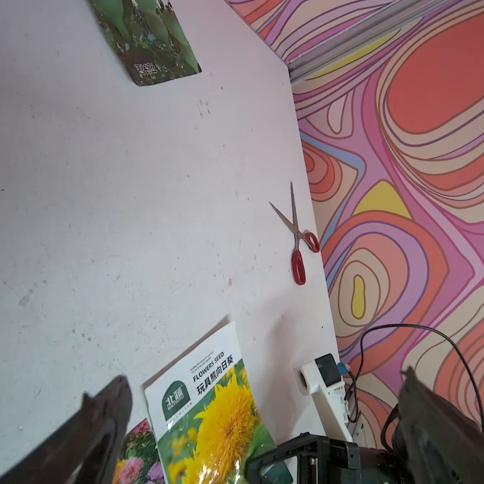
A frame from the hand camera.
Identify whether the seed packet at (209,429) is left or right of the gripper in the image. Use a full sentence. To bring the tool in line with the seed packet at (209,429), nudge it left.
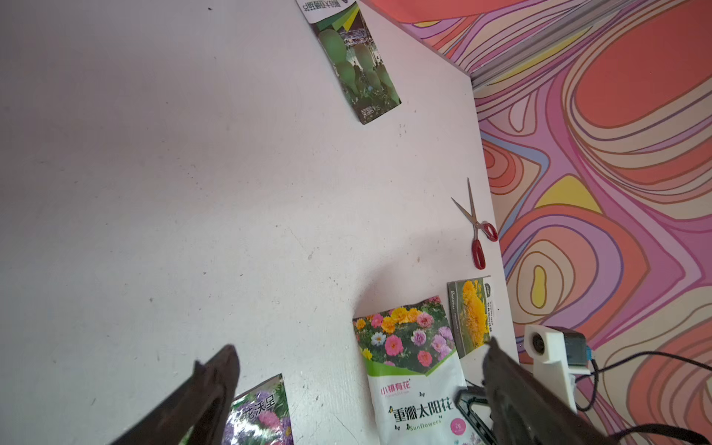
Identify whether the seed packet at (404,337) is left or right of the gripper in the image. Use a full sentence. To bring the tool in line with the seed packet at (404,337), nudge it right.
